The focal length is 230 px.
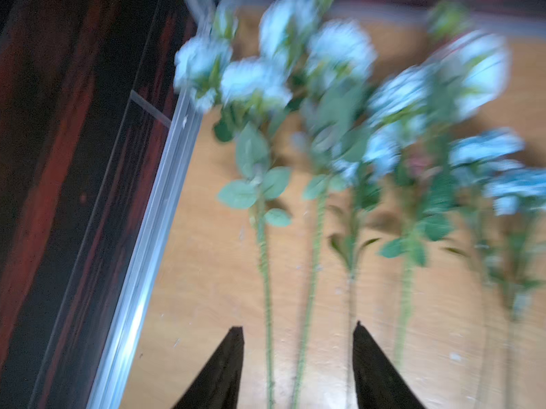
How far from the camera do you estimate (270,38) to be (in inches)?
10.40

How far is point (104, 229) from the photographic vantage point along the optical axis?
1.054ft

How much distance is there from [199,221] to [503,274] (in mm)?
355

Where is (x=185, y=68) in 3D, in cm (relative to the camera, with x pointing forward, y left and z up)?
(27.5, 9.8, 14.6)

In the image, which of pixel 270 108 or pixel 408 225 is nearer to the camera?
pixel 408 225

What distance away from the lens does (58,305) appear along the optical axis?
29.2 cm

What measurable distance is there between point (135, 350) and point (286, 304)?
0.200m

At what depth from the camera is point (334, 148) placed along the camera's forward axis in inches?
9.18

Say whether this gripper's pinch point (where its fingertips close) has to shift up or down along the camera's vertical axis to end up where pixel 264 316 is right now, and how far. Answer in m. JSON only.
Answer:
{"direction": "down", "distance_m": 0.073}

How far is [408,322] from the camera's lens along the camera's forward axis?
0.777 ft

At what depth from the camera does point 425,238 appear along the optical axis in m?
0.230

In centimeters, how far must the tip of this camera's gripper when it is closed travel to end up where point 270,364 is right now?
20.8

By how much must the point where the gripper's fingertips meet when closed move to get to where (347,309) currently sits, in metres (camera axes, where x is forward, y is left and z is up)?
(0.158, -0.077, -0.060)

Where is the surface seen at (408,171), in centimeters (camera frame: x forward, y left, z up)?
(22.4, -14.0, 3.2)

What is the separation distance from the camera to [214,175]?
314 mm

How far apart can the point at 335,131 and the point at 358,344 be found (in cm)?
19.5

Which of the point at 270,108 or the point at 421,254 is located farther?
the point at 270,108

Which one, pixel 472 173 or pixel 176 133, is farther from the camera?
pixel 176 133

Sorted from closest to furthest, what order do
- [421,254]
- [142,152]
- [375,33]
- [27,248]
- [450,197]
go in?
[450,197], [421,254], [27,248], [375,33], [142,152]

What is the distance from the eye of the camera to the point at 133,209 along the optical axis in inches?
13.83

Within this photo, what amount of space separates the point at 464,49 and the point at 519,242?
19.4cm

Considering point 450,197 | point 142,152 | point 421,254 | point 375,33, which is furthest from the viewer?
point 142,152

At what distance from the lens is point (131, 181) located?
342 millimetres

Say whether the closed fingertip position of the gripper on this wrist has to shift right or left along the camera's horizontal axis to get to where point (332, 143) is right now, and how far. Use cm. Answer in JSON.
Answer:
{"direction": "right", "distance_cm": 5.4}

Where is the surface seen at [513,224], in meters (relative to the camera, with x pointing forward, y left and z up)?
(0.226, -0.262, -0.021)

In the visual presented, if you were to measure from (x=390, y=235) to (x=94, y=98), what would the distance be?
14.63 inches

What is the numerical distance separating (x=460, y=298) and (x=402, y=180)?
0.449ft
